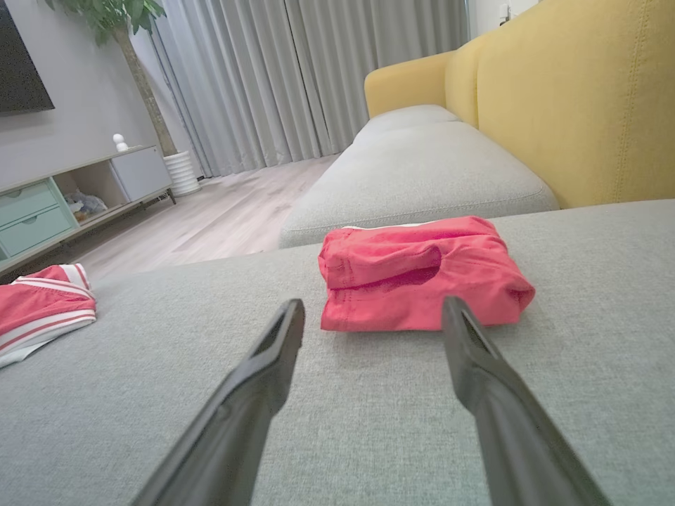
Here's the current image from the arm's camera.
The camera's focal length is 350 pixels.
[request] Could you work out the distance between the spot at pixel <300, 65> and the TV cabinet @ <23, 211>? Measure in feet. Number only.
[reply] 8.5
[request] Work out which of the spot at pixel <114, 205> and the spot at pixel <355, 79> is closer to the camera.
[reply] spot at pixel <114, 205>
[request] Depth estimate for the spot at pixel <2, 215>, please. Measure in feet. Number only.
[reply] 6.1
